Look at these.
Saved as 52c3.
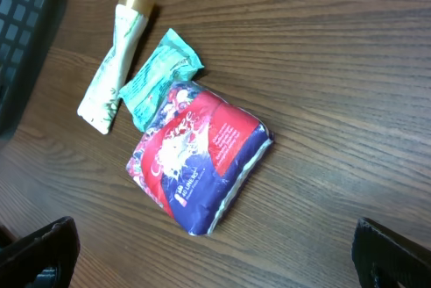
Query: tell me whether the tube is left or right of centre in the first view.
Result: Left
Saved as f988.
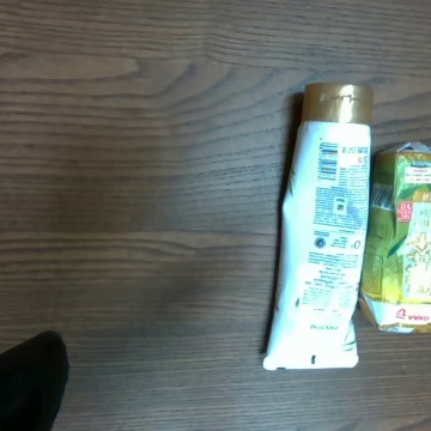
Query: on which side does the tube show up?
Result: Right
